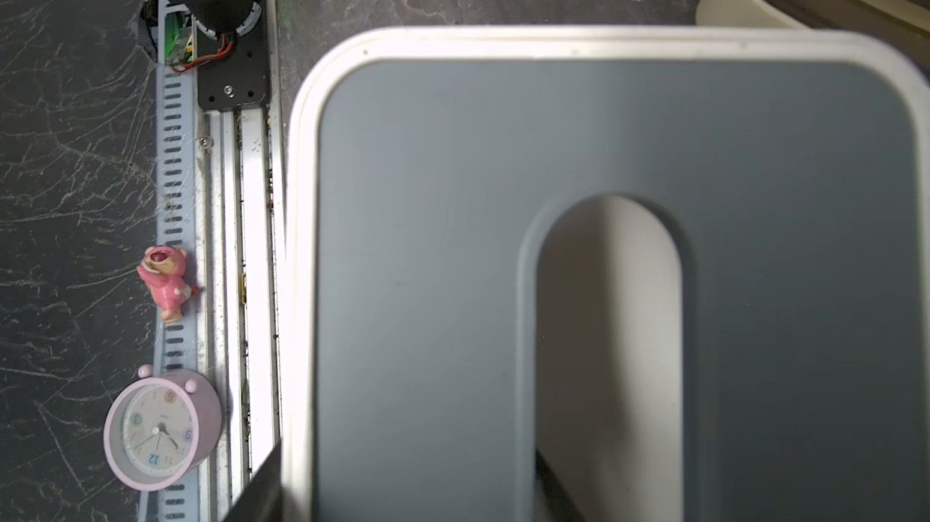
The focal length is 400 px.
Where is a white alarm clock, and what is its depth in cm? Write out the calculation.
Pixel: (163, 420)
Opposite edges: (119, 395), (201, 459)
Size in pixels = √((201 − 119)² + (459 − 395)²) = 104 px
True size ≈ 8.7 cm
Distance = focal length × true size ÷ size in pixels = 400 × 8.7 ÷ 104 = 33.5 cm
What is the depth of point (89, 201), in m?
0.400
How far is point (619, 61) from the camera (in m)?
0.078
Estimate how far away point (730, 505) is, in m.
0.074
